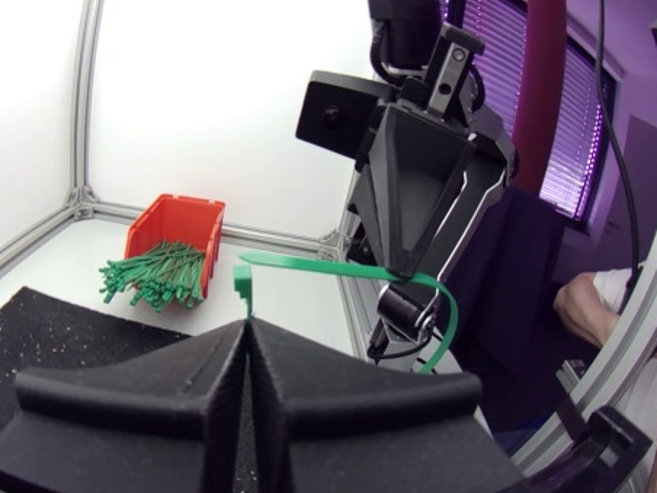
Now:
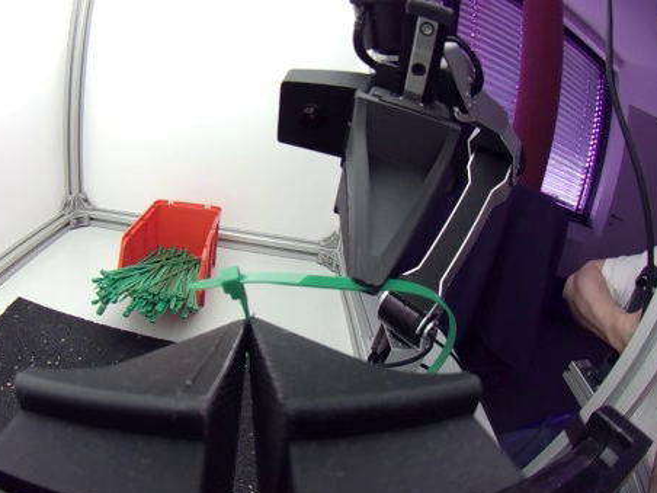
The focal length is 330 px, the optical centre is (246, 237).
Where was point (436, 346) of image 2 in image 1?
[434, 340]
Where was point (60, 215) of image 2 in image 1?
[64, 208]
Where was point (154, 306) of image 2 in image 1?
[161, 295]
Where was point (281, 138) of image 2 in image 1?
[299, 135]
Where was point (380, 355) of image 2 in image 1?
[378, 348]
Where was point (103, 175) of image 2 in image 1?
[109, 169]
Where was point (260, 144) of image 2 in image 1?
[271, 140]
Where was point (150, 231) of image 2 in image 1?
[155, 225]
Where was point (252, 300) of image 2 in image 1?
[255, 298]
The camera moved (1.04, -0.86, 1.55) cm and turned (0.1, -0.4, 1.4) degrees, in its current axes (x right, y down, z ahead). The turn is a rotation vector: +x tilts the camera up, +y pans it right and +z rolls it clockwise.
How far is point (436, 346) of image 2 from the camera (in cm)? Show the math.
Same point in image 1: (434, 340)
Lens distortion: too large to triangulate
Estimated depth ≈ 50.1 cm
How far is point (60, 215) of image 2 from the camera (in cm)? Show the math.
Same point in image 1: (64, 208)
Lens distortion: too large to triangulate
Estimated depth ≈ 75.7 cm
